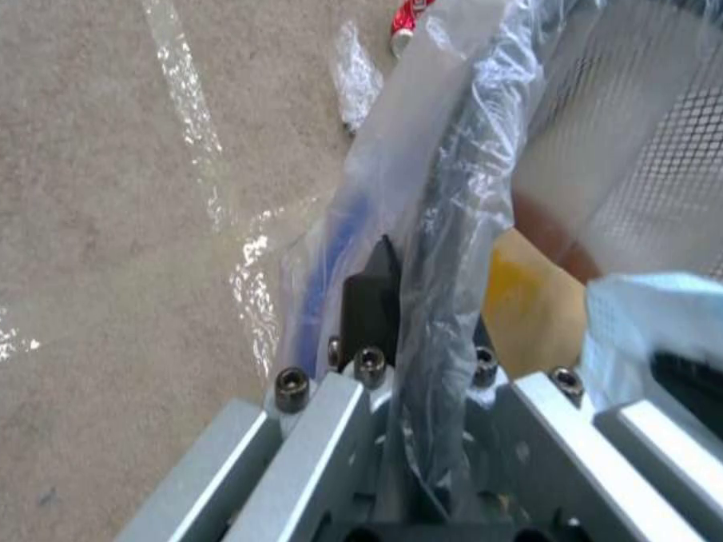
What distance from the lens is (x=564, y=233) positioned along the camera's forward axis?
0.194m

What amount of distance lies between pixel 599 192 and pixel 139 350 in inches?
17.08

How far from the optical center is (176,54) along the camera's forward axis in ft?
1.727

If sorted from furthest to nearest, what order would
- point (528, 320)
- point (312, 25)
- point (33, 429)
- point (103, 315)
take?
point (312, 25) > point (103, 315) > point (33, 429) > point (528, 320)

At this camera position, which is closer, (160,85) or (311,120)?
(160,85)

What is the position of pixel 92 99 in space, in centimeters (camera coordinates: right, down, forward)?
(-32.3, -15.4, 46.5)

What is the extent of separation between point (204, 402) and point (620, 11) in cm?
43.9

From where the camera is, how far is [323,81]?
62.4cm

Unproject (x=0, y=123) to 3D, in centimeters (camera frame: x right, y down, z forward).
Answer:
(-38.8, -11.9, 41.8)

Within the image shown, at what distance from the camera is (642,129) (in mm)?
150

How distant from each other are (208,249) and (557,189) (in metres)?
0.408

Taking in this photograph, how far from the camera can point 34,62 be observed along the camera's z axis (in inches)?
17.65

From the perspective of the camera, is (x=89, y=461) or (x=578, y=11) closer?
(x=578, y=11)

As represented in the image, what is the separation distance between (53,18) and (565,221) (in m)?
0.589

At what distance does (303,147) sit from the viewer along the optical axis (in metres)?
0.575

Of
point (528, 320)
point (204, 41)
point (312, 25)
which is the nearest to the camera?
point (528, 320)

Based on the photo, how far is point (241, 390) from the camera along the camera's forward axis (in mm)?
454

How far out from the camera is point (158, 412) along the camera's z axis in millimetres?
413

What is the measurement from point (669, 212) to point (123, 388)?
46.3 centimetres

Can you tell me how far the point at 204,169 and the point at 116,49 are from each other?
15.7 centimetres

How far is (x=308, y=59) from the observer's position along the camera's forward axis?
0.621 meters

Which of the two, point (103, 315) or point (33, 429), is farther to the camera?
point (103, 315)

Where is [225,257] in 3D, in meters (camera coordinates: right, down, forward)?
(-0.168, -0.013, 0.484)
